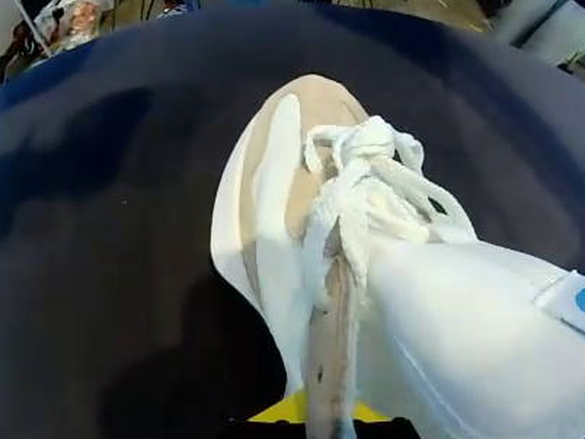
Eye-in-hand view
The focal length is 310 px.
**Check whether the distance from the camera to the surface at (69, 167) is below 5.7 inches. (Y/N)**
N

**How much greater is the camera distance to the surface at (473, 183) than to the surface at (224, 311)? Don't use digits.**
two inches

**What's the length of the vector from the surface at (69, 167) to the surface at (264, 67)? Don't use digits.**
eight inches

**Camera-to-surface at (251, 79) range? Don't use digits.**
ten inches

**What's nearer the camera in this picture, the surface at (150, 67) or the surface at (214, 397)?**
the surface at (214, 397)

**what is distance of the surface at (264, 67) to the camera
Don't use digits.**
ten inches

